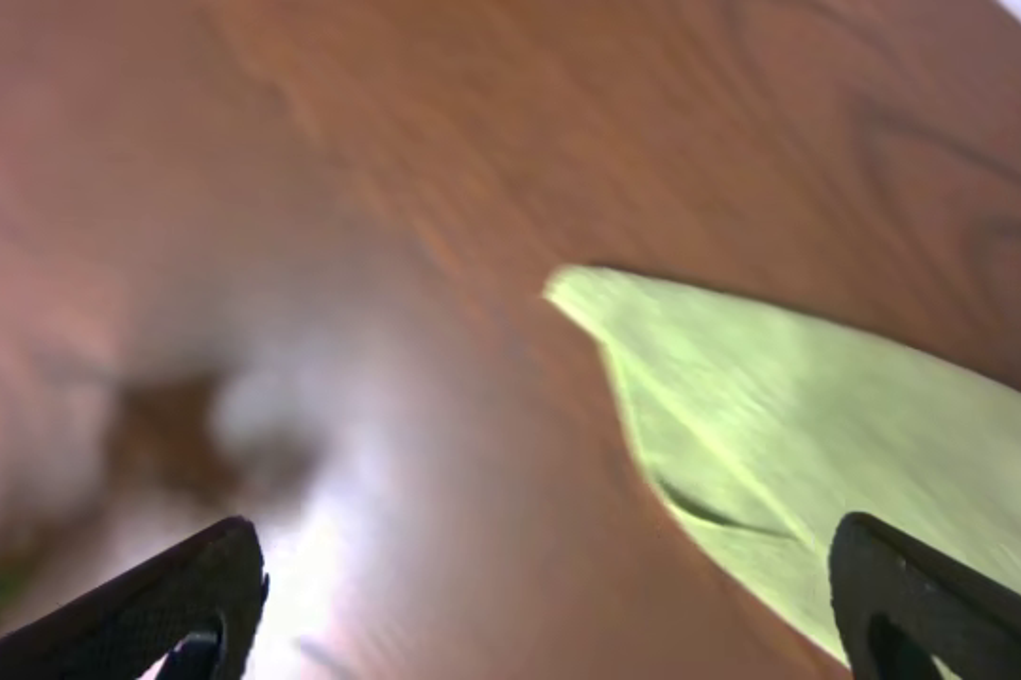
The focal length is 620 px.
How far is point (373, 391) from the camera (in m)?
0.363
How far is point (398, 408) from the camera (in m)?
0.361
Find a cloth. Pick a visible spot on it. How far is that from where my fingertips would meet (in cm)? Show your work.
Where the fingertips would meet: pixel (535, 562), depth: about 9.5 cm
Cloth: pixel (846, 471), depth: about 33.9 cm
Forward = object depth - fingertip depth = 33.9 - 9.5 = 24.4 cm
Right of the fingertips: about 17.2 cm
Down from the fingertips: about 4.0 cm
Straight-line distance = sqrt(forward^2 + right^2 + down^2) = sqrt(24.4^2 + 17.2^2 + 4.0^2) = 30.1 cm
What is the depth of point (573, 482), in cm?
35.0
